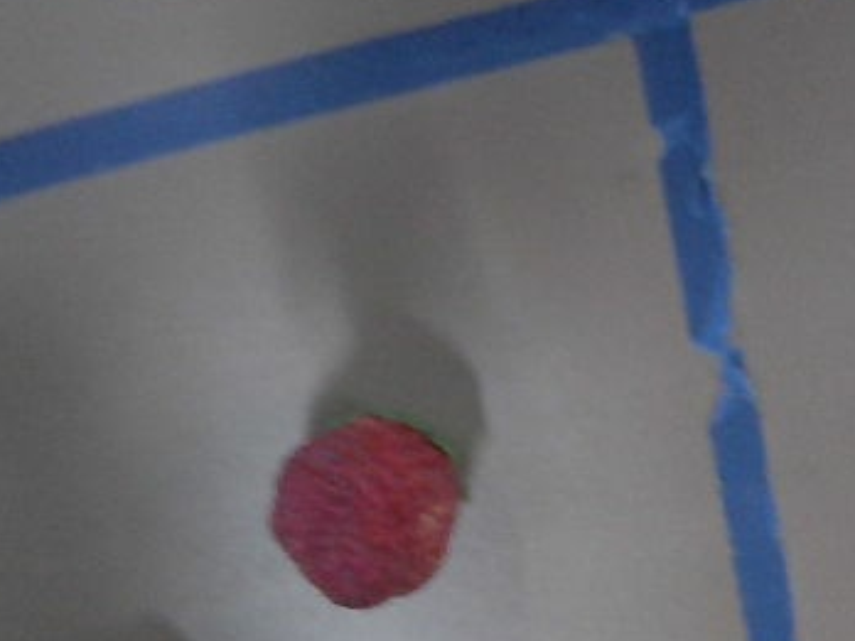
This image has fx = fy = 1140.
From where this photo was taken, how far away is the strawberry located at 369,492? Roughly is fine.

Approximately 18 cm.

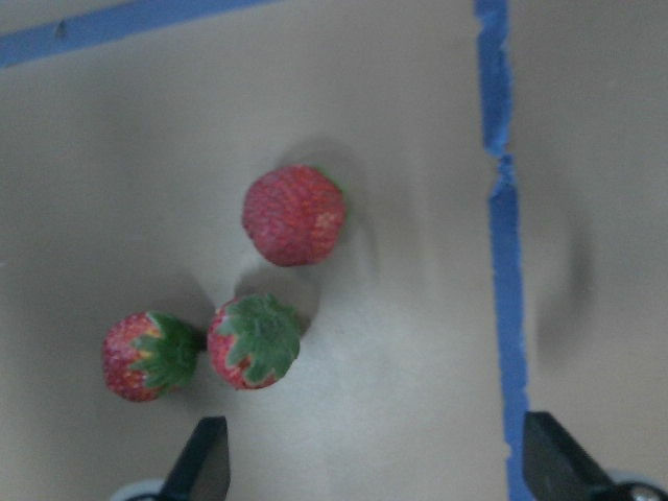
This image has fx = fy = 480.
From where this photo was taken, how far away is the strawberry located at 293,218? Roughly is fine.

Approximately 14 cm.

